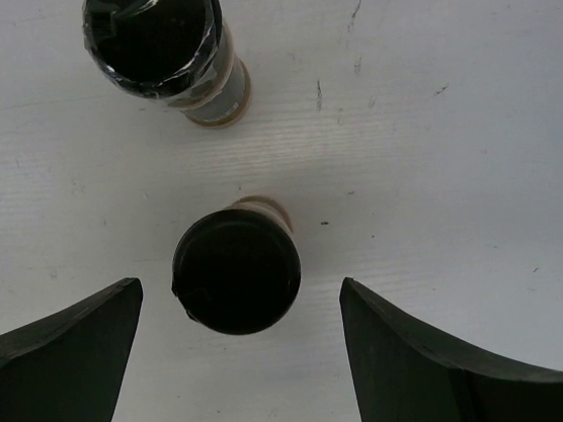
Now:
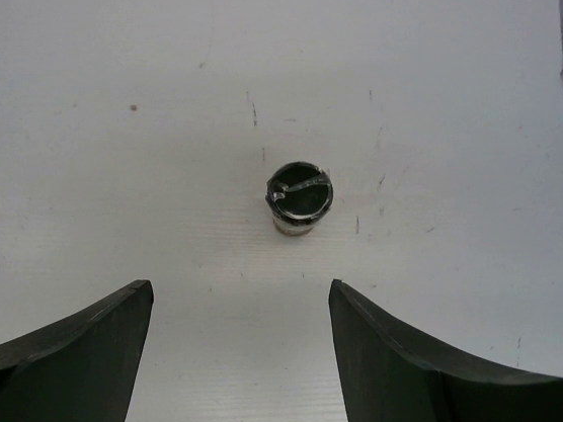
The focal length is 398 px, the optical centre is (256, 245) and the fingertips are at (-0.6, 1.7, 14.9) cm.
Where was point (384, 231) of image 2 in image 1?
[363, 100]
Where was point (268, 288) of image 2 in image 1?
[190, 213]
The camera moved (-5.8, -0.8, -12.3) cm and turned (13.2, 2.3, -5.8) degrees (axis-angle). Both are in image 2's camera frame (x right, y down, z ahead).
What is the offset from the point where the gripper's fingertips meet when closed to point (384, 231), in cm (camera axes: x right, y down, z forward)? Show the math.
Same point in image 1: (363, 100)
Lens distortion: small
With the camera's turn undone = (363, 100) rotated by (-13.2, -2.3, 5.8) degrees = (350, 208)
Disparity in x = 350 - 384 = -34 px
Pixels from centre = 350 - 256 = 94 px
Depth = (focal length · move right - pixels from centre · move ahead) / disparity = (398 · (-5.8) - 94 · (-12.3)) / (-34) = (-2308.4 - (-1156.2)) / (-34) = -1152.2 / (-34) = 33.9 cm
Right of the camera = (x - centre x) · depth / focal length = (384 - 256) · 33.9 / 398 = 10.9 cm
Down from the camera = (y - centre y) · depth / focal length = (231 - 245) · 33.9 / 398 = -1.2 cm
From the fingertips = (right, down, depth) - fingertips = (10.9, -1.2, 33.9) - (-0.6, 1.7, 14.9) = (11.5, -2.9, 19.0) cm
Would the fingertips close on that exact spot? no
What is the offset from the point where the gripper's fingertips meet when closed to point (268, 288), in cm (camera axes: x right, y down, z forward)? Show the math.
Same point in image 1: (190, 213)
Lens distortion: small
With the camera's turn undone = (190, 213) rotated by (-13.2, -2.3, 5.8) degrees = (172, 298)
Disparity in x = 172 - 268 = -96 px
Pixels from centre = 172 - 256 = -84 px
Depth = (focal length · move right - pixels from centre · move ahead) / disparity = (398 · (-5.8) - (-84) · (-12.3)) / (-96) = (-2308.4 - 1033.2) / (-96) = -3341.6 / (-96) = 34.8 cm
Right of the camera = (x - centre x) · depth / focal length = (268 - 256) · 34.8 / 398 = 1.0 cm
Down from the camera = (y - centre y) · depth / focal length = (288 - 245) · 34.8 / 398 = 3.8 cm
From the fingertips = (right, down, depth) - fingertips = (1.0, 3.8, 34.8) - (-0.6, 1.7, 14.9) = (1.6, 2.1, 19.9) cm
Would the fingertips close on that exact spot? no
